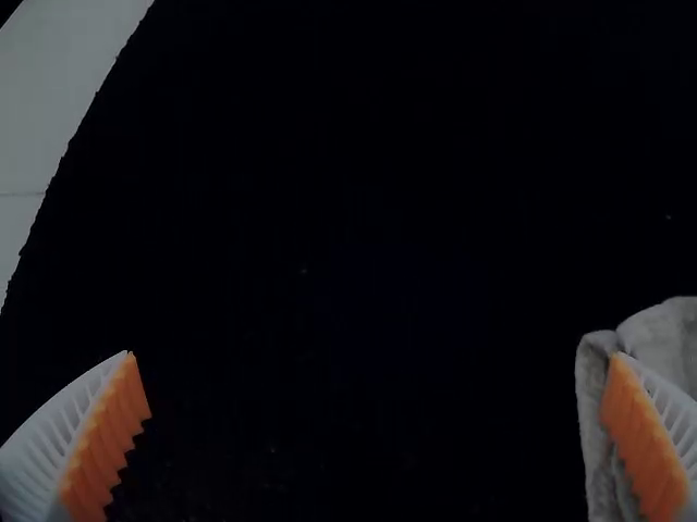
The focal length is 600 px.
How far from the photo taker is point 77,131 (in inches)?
11.80

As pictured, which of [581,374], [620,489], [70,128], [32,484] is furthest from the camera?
[70,128]

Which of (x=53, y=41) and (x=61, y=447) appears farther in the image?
(x=53, y=41)

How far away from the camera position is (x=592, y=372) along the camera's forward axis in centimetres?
20.3

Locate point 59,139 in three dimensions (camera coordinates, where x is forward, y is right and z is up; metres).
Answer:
(0.311, -0.197, 0.081)

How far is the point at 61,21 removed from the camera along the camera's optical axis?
392mm

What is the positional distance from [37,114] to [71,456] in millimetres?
337

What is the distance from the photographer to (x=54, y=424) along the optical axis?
0.275 feet

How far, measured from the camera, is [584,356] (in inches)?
8.08

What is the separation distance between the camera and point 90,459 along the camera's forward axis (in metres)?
0.084

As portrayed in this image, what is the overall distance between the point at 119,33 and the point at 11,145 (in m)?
0.117

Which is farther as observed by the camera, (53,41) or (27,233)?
(53,41)

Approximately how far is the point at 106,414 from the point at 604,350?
0.170 m

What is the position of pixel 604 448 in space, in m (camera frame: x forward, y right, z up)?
(0.193, 0.081, -0.063)

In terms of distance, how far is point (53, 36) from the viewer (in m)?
0.380

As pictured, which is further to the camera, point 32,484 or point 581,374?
point 581,374

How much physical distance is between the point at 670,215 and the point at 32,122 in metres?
0.387

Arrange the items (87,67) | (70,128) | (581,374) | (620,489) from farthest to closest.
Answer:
(87,67), (70,128), (581,374), (620,489)

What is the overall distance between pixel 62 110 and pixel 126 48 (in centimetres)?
6.0

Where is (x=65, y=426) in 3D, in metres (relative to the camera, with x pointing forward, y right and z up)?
(0.084, -0.053, -0.026)

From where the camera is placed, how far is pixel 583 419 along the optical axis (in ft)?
0.660

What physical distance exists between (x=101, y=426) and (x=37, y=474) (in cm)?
1.7

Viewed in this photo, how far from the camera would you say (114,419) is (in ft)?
0.312
